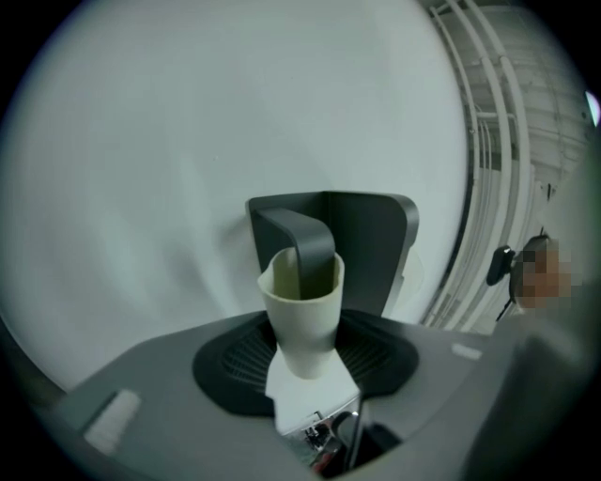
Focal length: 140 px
Operator: what is distance of the spot at (182, 159) to the camera
A: 8 centimetres
B: 5 centimetres
Robot: A: 8 centimetres
Operator: What's the range from the camera to the spot at (320, 195)?
A: 8 centimetres
B: 14 centimetres
Robot: B: 14 centimetres
Operator: How far off is the spot at (372, 318) from whoever took this picture?
A: 13 centimetres
B: 7 centimetres
C: 23 centimetres
Robot: B: 7 centimetres
Operator: Farther one, the spot at (237, 135) or the spot at (256, 269)?
A: the spot at (237, 135)
B: the spot at (256, 269)
Robot: B: the spot at (256, 269)
Operator: the spot at (313, 109) further than 6 centimetres from cam
A: No
B: Yes
Robot: B: Yes
Operator: Tell me how far into the scene the spot at (197, 308) sits, measured from the camera.
A: 12 centimetres
B: 26 centimetres
Robot: A: 12 centimetres
Operator: Give an estimate of the distance between the spot at (256, 269) and the spot at (372, 318).
A: 11 centimetres
B: 21 centimetres
Robot: A: 11 centimetres
